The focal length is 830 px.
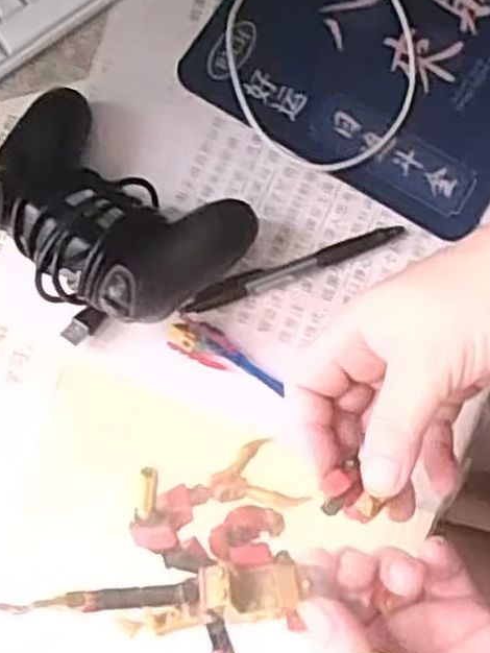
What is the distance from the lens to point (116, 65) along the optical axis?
521mm

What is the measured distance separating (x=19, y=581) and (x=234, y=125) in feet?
1.01

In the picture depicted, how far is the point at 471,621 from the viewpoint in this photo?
0.35 m

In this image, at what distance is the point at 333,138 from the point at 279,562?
28.6 cm

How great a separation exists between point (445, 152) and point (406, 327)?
22.5cm

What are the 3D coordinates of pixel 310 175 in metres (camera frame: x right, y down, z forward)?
(0.040, -0.092, 0.512)

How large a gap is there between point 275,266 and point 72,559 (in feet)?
0.70

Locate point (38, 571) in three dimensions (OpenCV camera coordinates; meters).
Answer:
(-0.125, 0.148, 0.499)

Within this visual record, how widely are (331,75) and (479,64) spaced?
94 millimetres

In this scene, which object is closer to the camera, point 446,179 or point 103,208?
point 103,208

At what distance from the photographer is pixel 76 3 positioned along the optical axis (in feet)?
1.68

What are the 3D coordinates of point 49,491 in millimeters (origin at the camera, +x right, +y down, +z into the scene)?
(-118, 99, 496)

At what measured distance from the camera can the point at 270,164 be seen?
0.51m

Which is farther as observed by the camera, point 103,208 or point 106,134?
point 106,134

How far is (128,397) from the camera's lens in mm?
484

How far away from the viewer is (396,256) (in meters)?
0.50

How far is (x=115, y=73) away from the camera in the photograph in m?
0.52

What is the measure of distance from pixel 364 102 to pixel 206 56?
10.4 cm

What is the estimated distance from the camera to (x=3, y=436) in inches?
19.50

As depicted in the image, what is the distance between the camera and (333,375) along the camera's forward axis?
357 mm
